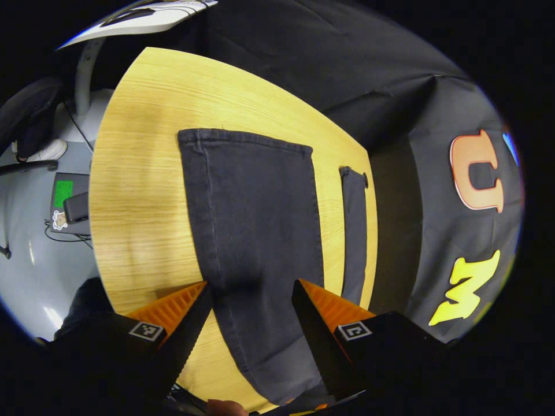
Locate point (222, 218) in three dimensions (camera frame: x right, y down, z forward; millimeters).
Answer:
(-49, 11, 158)

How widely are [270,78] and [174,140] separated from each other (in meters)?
0.625

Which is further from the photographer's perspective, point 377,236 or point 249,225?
point 377,236

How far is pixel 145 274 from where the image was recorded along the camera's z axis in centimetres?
10.8

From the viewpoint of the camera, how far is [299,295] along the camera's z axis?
5.39 inches

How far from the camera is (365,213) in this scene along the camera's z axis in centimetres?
48.1

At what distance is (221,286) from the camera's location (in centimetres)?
15.1

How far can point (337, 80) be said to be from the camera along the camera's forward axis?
0.510 m

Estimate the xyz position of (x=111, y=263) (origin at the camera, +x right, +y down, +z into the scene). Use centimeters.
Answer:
(-12.0, 4.7, 8.9)

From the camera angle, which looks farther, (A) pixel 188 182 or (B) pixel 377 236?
(B) pixel 377 236

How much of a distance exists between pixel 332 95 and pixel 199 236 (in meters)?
0.747

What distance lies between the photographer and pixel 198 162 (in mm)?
146

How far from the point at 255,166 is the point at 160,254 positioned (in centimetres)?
13.7

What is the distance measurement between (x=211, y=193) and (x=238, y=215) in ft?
0.116

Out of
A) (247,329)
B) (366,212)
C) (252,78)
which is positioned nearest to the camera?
(247,329)

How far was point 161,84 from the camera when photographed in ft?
0.386

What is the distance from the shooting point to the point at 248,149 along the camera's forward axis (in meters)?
0.189

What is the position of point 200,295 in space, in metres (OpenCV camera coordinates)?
(-0.053, 0.072, 0.110)

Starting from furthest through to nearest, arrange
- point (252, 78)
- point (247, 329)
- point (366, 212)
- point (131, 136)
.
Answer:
point (366, 212) > point (252, 78) > point (247, 329) > point (131, 136)

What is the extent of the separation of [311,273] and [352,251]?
0.557ft

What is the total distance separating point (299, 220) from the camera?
243mm

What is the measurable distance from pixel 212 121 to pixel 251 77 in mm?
143

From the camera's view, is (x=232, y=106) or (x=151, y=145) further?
(x=232, y=106)
